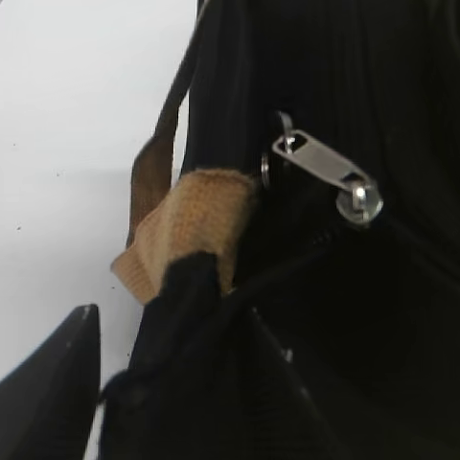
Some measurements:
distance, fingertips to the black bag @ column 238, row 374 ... 2cm
